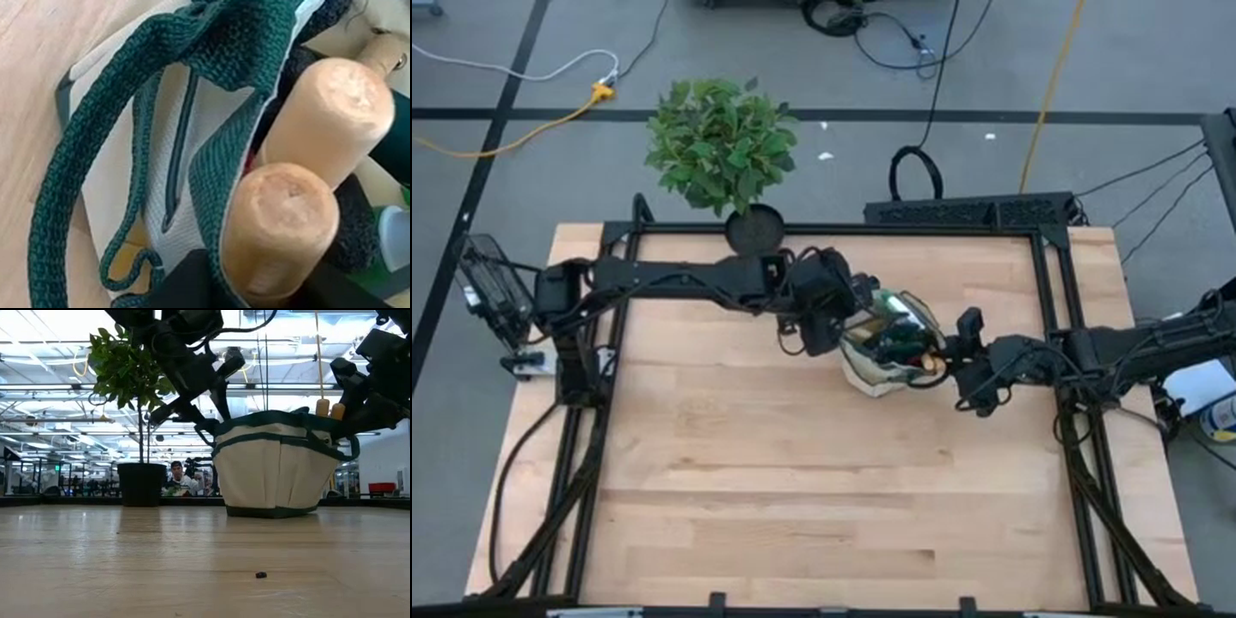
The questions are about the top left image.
which of the wooden handle @ (281, 221) and the point at (42, 75) does the camera see from farther away
Format: JSON
Answer:
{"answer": "point at (42, 75)"}
Taking 40 cm as the threshold, is the point at (27, 225) beyond it from the camera? Format: JSON
Answer:
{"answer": false}
How far is the point at (231, 115) from me, looking through this camera (cm)? Round it. Format: JSON
Answer:
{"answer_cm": 10}
Camera-to-point at (45, 29) range (cm)? Round it. Format: JSON
Answer:
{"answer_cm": 23}
